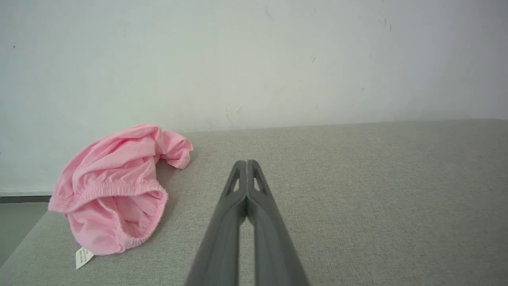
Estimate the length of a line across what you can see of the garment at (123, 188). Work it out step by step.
Actual size ≈ 14.4 cm
Endpoints: (69, 162), (164, 209)
Size in pixels = √((164 - 69)² + (209 - 162)²) = 106 px
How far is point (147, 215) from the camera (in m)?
0.254
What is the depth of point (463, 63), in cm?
50.9
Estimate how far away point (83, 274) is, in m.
0.209
